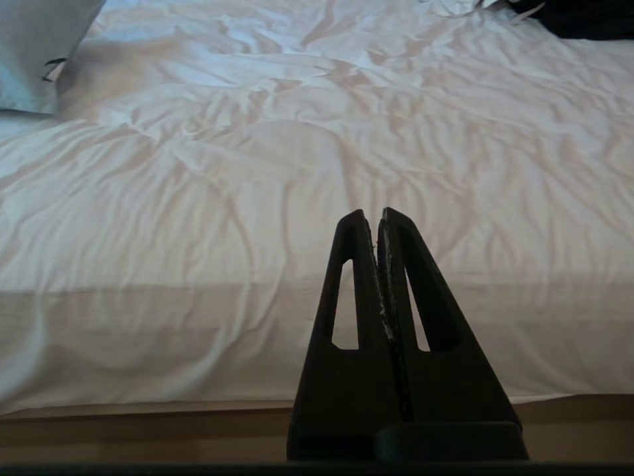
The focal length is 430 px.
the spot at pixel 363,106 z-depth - 0.692 metres
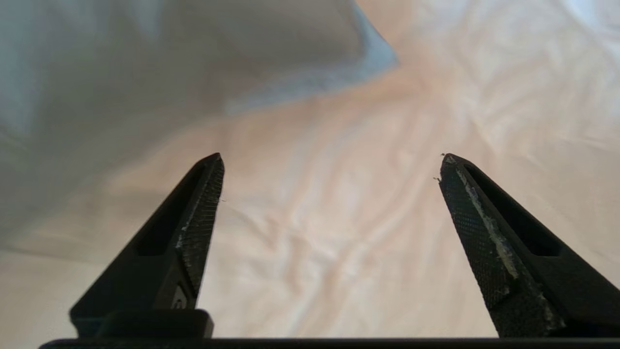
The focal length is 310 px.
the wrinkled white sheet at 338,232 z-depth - 0.278 metres
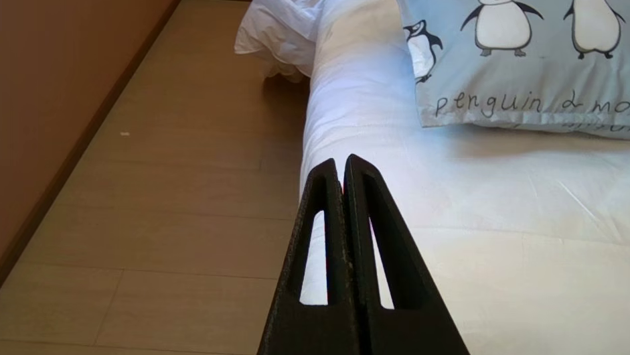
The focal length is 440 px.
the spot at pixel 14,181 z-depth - 1.044 metres
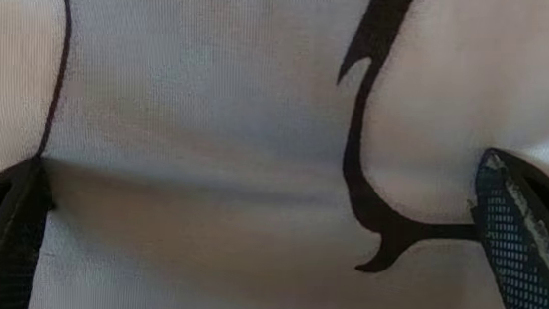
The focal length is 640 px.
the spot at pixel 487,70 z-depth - 0.113 metres
